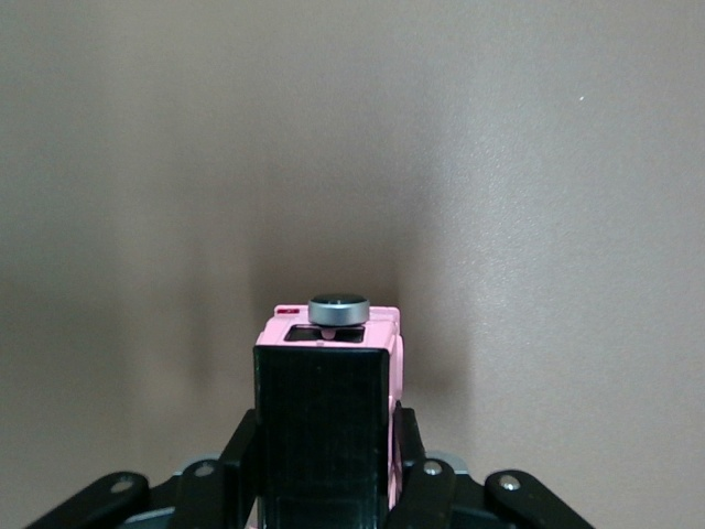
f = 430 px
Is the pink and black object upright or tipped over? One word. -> Upright
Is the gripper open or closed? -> Closed around an object
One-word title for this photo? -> Grasp
If I'm looking through this camera, how far away is the surface at (x=386, y=175)? -> 0.174 m
distance camera the surface at (x=64, y=409) -> 0.199 m
